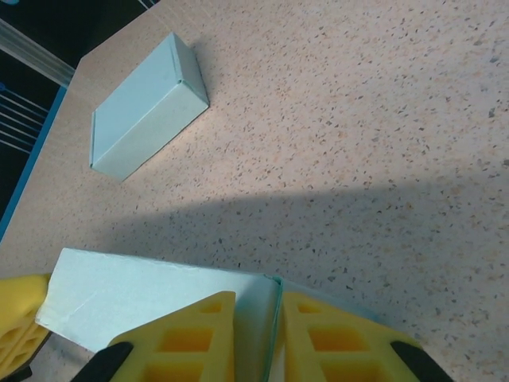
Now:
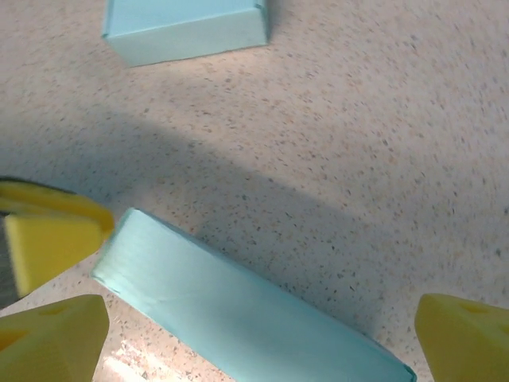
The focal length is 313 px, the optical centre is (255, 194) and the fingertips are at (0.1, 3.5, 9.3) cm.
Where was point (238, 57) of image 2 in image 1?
[191, 129]
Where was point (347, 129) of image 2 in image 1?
[290, 132]
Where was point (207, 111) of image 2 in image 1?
[178, 182]
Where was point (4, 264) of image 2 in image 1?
out of view
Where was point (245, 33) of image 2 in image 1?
[186, 108]
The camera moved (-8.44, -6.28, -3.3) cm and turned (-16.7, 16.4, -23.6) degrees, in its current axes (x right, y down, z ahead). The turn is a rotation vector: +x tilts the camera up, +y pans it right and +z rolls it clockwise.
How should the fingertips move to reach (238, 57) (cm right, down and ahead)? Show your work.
In image 1: (191, 129)
Lens distortion: small
Corrected for the turn = (191, 129) rotated by (16.7, -16.4, 23.6) degrees = (138, -33)
Shift in x = 138 - 238 = -100 px
Pixels from centre = 138 - 255 = -117 px
Depth = (focal length * move right - pixels from centre * move ahead) / shift = (313 * (-8.44) - (-117) * (-3.3)) / (-100) = (-2641.72 - 386.1) / (-100) = -3027.82 / (-100) = 30.3 cm
Right of the camera = (x - centre x) * depth / focal length = (238 - 255) * 30.3 / 313 = -1.6 cm
Down from the camera = (y - centre y) * depth / focal length = (57 - 194) * 30.3 / 313 = -13.3 cm
Offset = (right, down, depth) - fingertips = (-1.6, -13.3, 30.3) - (0.1, 3.5, 9.3) = (-1.7, -16.8, 21.0) cm
Between the fingers? no
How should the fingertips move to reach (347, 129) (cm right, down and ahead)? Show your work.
In image 1: (290, 132)
Lens distortion: small
Corrected for the turn = (290, 132) rotated by (16.7, -16.4, 23.6) degrees = (245, 34)
Shift in x = 245 - 347 = -102 px
Pixels from centre = 245 - 255 = -10 px
Depth = (focal length * move right - pixels from centre * move ahead) / shift = (313 * (-8.44) - (-10) * (-3.3)) / (-102) = (-2641.72 - 33) / (-102) = -2674.72 / (-102) = 26.2 cm
Right of the camera = (x - centre x) * depth / focal length = (347 - 255) * 26.2 / 313 = 7.7 cm
Down from the camera = (y - centre y) * depth / focal length = (129 - 194) * 26.2 / 313 = -5.4 cm
Offset = (right, down, depth) - fingertips = (7.7, -5.4, 26.2) - (0.1, 3.5, 9.3) = (7.6, -8.9, 16.9) cm
Between the fingers? no
